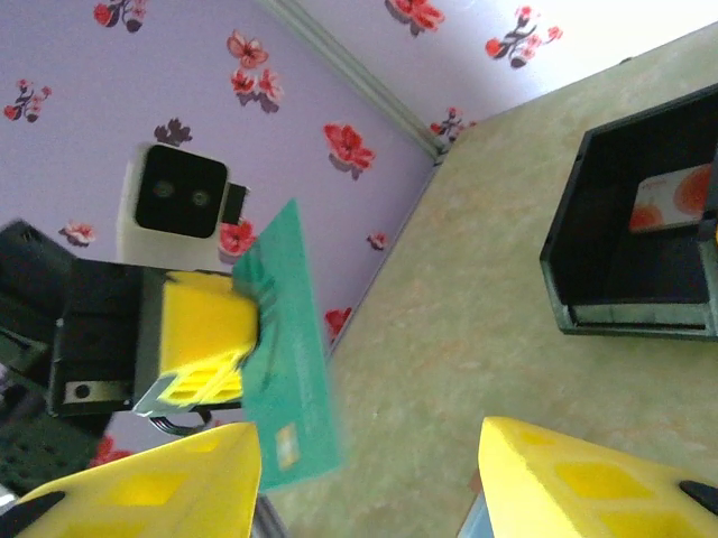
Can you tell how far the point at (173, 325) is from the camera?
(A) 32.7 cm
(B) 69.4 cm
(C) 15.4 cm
C
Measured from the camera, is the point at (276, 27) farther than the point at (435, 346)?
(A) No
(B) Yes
B
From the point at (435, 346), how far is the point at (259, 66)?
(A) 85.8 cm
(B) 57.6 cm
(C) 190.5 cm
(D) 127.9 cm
B
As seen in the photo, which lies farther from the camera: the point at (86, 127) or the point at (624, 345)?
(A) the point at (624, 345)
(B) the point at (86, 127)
B
